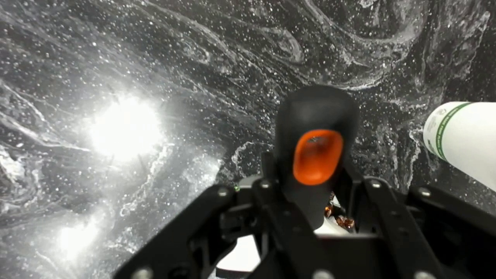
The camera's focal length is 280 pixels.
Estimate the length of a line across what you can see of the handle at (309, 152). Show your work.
True size ≈ 3.5 cm
Edges: (275, 139), (341, 164)
Size in pixels = √((341 - 275)² + (164 - 139)²) = 71 px
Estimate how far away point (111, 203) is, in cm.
30.3
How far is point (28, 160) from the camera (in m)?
0.284
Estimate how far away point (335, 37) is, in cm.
28.0
